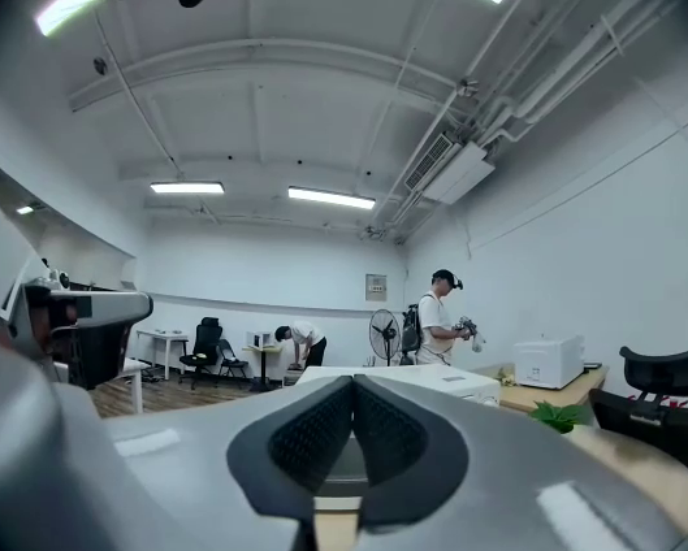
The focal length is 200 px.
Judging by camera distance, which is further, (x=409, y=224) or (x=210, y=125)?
(x=409, y=224)

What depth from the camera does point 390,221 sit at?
359.5 cm

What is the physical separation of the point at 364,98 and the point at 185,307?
448.6 centimetres

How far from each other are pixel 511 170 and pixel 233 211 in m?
4.568

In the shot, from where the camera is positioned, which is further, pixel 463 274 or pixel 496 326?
pixel 463 274

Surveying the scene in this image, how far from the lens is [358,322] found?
12.691 ft

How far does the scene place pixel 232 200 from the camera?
344.2cm

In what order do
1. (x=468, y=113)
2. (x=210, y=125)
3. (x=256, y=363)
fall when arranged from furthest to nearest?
1. (x=256, y=363)
2. (x=210, y=125)
3. (x=468, y=113)

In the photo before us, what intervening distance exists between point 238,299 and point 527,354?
4069 millimetres

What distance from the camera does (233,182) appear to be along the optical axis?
118.54 inches

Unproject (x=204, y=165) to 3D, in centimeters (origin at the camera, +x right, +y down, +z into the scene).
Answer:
(-229.2, -180.0, 259.2)

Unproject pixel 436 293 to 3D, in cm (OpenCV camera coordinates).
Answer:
(86.0, 16.4, 170.6)

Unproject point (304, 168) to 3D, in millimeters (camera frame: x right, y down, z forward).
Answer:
(-618, -1676, 2813)

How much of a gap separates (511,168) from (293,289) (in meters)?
3.917

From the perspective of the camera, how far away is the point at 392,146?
2.363m

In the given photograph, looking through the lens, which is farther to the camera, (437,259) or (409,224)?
(409,224)

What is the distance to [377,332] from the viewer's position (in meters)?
3.189

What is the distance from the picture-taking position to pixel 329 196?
259.6 cm

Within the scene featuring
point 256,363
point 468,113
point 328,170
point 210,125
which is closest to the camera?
point 468,113

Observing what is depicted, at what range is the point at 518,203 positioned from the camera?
5.486ft

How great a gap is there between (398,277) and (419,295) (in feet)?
2.444

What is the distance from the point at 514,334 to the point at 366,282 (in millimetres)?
2810

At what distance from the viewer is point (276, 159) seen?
2.622 meters
